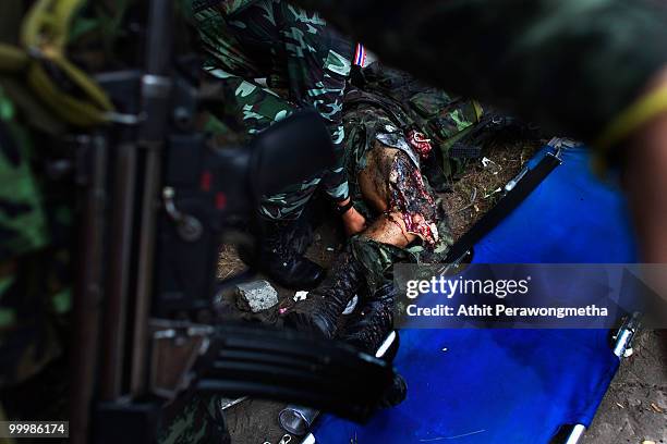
**Along whichever side is longest, how long is the black combat boot at (376,335)? In m, please.**
0.30 m

**please estimate depth for the black combat boot at (376,335)
In m, please.**
2.41 m

